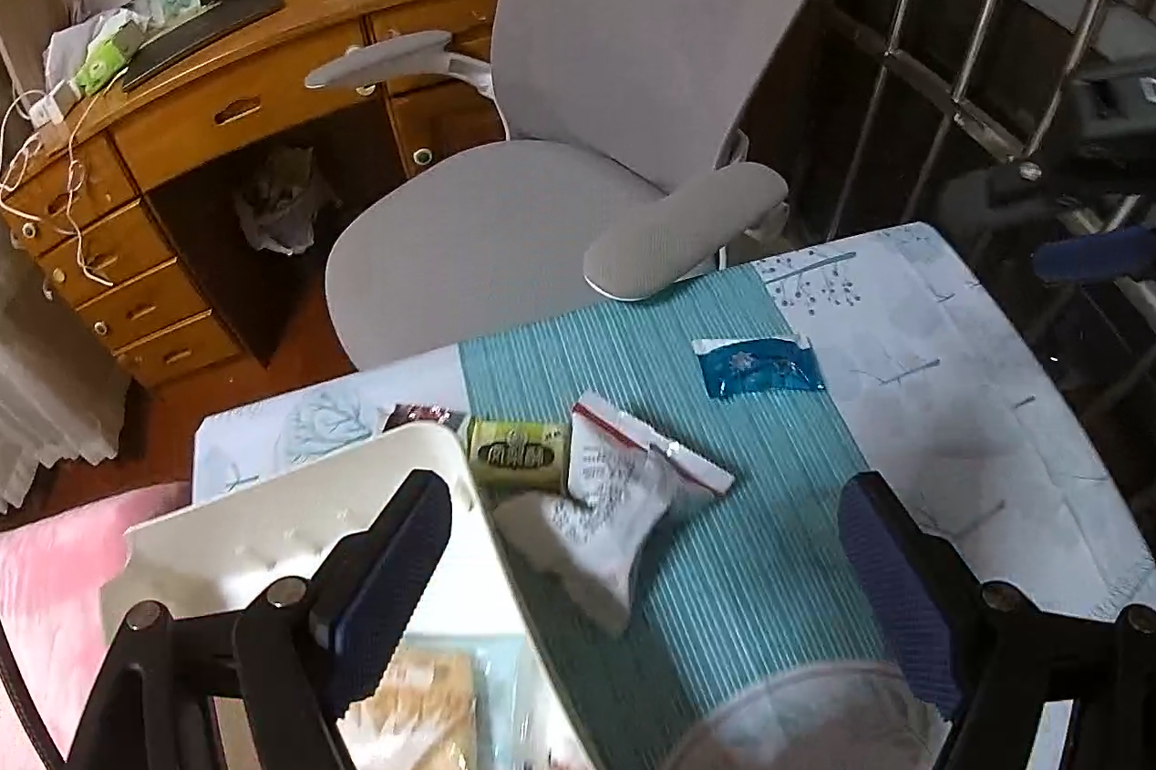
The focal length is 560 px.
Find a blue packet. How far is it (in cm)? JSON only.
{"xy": [761, 364], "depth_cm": 35.8}
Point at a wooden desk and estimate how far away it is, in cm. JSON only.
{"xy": [214, 123], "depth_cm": 66.4}
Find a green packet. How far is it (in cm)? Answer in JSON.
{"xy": [520, 446], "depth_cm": 31.7}
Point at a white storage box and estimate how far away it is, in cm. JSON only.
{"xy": [296, 533], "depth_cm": 26.1}
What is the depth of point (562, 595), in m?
0.277
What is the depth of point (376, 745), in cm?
20.2
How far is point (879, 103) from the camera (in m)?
0.650
